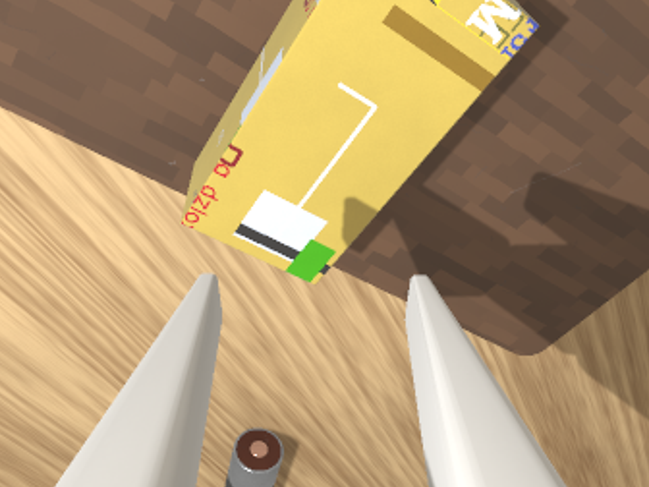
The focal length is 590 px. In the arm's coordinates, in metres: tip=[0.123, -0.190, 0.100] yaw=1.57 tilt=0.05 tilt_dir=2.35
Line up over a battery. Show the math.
Battery: pixel (252, 472)
Going straight down, the gripper lands at: (307, 151)
Gap right in the image ~ -0.034 m
Gap up in the image ~ -0.237 m
Image right, in the arm's axes = (cos(yaw), sin(yaw)) = (cos(1.57), sin(1.57)) = (0.001, 1.000)
Image up, in the arm's axes = (-sin(yaw), cos(yaw)) = (-1.000, 0.001)
Move = gap right * image right + gap up * image up = -0.034 * (0.001, 1.000) + (-0.237) * (-1.000, 0.001) = (0.237, -0.034) m
New position = tip + move = (0.123, -0.190) + (0.237, -0.034) = (0.360, -0.224) m
Distance to move = sqrt(0.237**2 + (-0.034)**2) = 0.239 m
Lined up before moving (within 0.02 m)? 0.239 >= 0.02, so no
